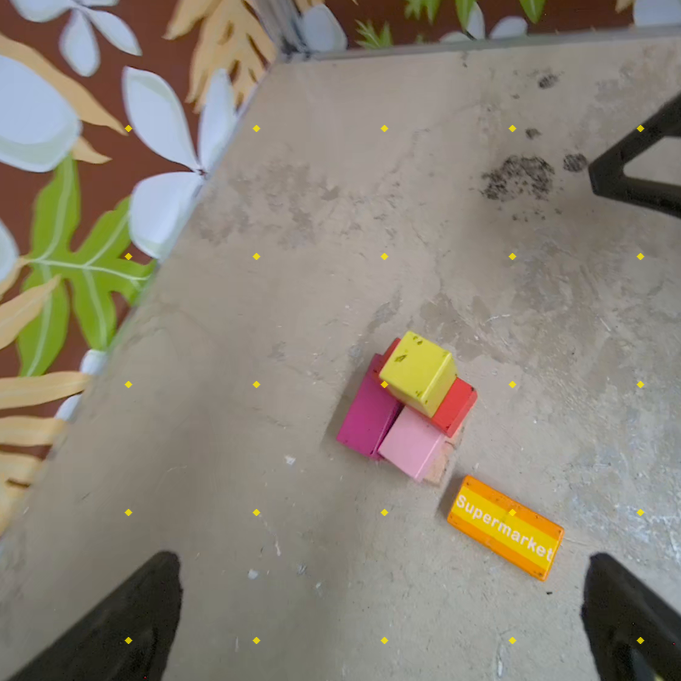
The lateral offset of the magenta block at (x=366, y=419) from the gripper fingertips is 7 mm to the left.
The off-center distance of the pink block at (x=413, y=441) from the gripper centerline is 22 mm to the right.
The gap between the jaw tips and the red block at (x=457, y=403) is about 147 mm.
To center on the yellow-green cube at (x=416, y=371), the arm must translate right.
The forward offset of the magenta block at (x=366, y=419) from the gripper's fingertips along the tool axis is 152 mm.
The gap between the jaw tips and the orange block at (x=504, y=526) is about 159 mm.
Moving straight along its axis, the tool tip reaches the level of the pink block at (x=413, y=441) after 134 mm.
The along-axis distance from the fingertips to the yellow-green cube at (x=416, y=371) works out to 126 mm.
